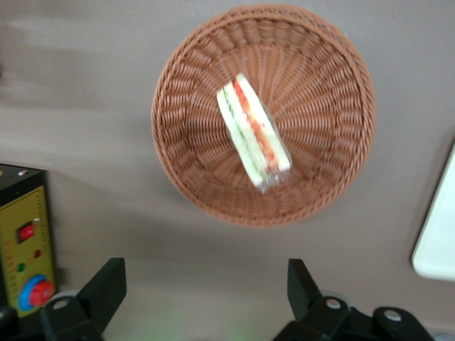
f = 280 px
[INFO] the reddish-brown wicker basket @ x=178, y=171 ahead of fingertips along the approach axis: 245 mm
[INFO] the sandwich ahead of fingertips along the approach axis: 175 mm
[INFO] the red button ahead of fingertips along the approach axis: 285 mm
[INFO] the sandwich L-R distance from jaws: 42 mm right
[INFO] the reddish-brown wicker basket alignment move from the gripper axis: 60 mm left, then 16 mm up
